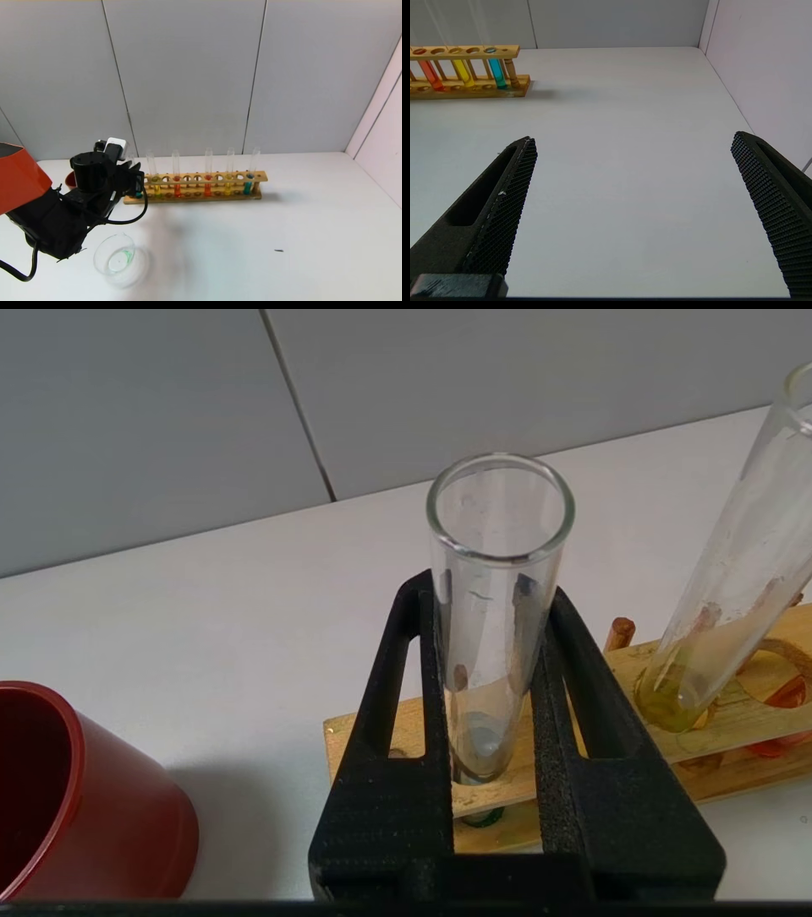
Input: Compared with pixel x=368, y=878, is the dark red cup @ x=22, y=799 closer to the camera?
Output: No.
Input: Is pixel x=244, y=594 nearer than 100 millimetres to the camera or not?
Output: No.
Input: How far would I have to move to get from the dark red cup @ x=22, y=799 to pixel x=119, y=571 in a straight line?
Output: 141 millimetres.
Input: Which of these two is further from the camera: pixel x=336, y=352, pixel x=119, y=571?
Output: Pixel x=119, y=571.
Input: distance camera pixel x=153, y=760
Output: 241 millimetres.
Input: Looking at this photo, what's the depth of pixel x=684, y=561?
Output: 267 millimetres.
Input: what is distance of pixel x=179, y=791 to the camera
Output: 240 millimetres.
